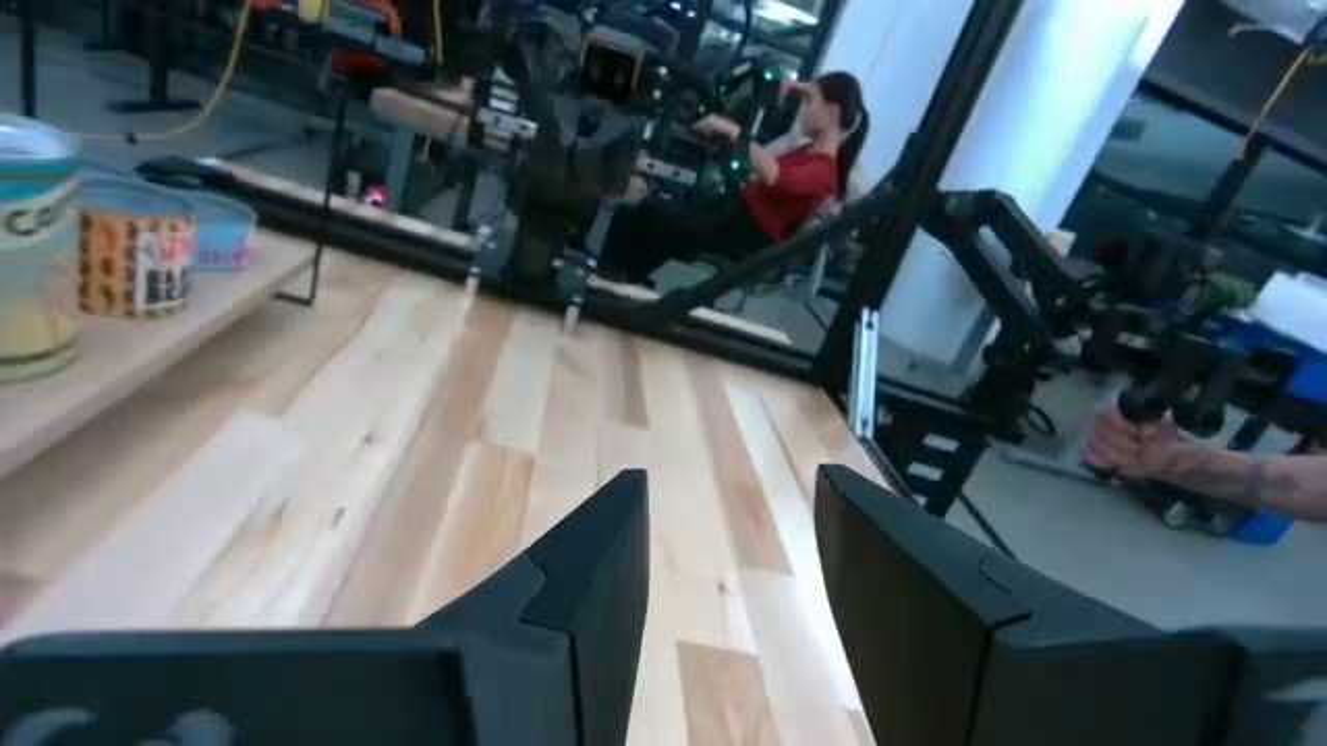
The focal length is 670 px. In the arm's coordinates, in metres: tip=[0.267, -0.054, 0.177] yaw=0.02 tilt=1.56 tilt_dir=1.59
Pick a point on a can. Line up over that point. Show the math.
Can: at (38, 148)
Where the gripper would land: below the image
Offset right in the image ~ -0.268 m
Offset up in the image ~ 0.188 m
Image right, in the arm's axes = (cos(yaw), sin(yaw)) = (cos(0.02), sin(0.02)) = (1.000, 0.020)
Image up, in the arm's axes = (-sin(yaw), cos(yaw)) = (-0.020, 1.000)
Move = offset right * image right + offset up * image up = -0.268 * (1.000, 0.020) + 0.188 * (-0.020, 1.000) = (-0.272, 0.183) m
Goal = tip + move = (0.267, -0.054) + (-0.272, 0.183) = (-0.005, 0.129) m
Distance to move = sqrt((-0.272)**2 + 0.183**2) = 0.328 m
Lined up already (within 0.02 m)? 0.328 >= 0.02, so no
